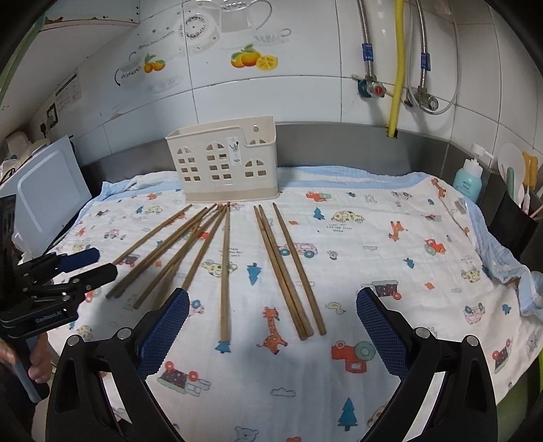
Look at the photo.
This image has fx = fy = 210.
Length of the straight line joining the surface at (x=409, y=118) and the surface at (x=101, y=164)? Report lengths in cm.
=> roughly 88.0 cm
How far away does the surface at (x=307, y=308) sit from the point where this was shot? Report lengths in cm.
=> roughly 21.5 cm
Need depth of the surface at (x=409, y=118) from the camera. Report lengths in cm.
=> roughly 36.3 cm
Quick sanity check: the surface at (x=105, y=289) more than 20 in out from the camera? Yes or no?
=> no
